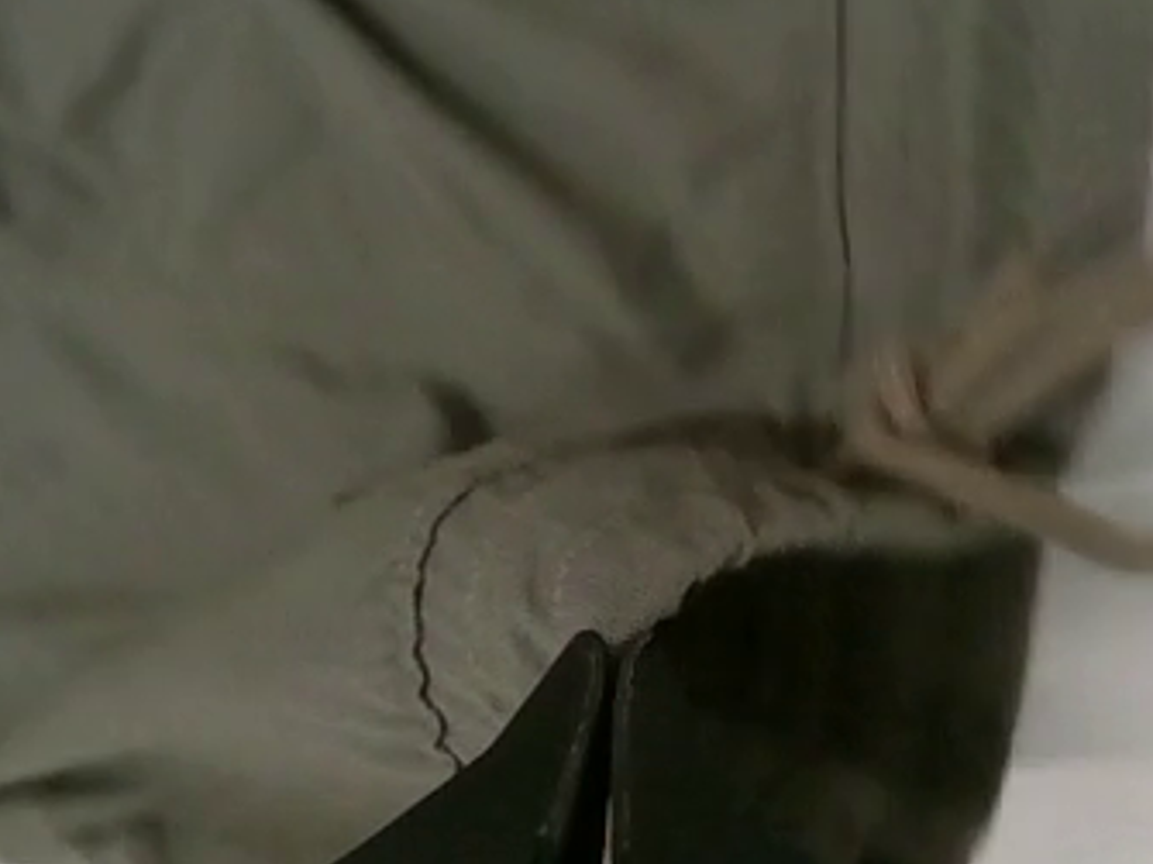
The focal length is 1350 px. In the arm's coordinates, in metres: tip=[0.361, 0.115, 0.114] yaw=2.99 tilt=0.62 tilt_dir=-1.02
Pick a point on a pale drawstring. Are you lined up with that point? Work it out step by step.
Pale drawstring: at (1113, 538)
Going straight down, the gripper lands at: (874, 402)
Offset right in the picture ~ 0.041 m
Offset up in the picture ~ -0.020 m
Picture right, in the arm's axes = (cos(yaw), sin(yaw)) = (cos(2.99), sin(2.99)) = (-0.989, 0.151)
Picture up, in the arm's axes = (-sin(yaw), cos(yaw)) = (-0.151, -0.989)
Move = offset right * picture right + offset up * picture up = 0.041 * (-0.989, 0.151) + (-0.020) * (-0.151, -0.989) = (-0.038, 0.026) m
Goal = tip + move = (0.361, 0.115) + (-0.038, 0.026) = (0.323, 0.141) m
Length of the move = sqrt((-0.038)**2 + 0.026**2) = 0.046 m
Lined up (within 0.02 m)? 0.046 >= 0.02, so no
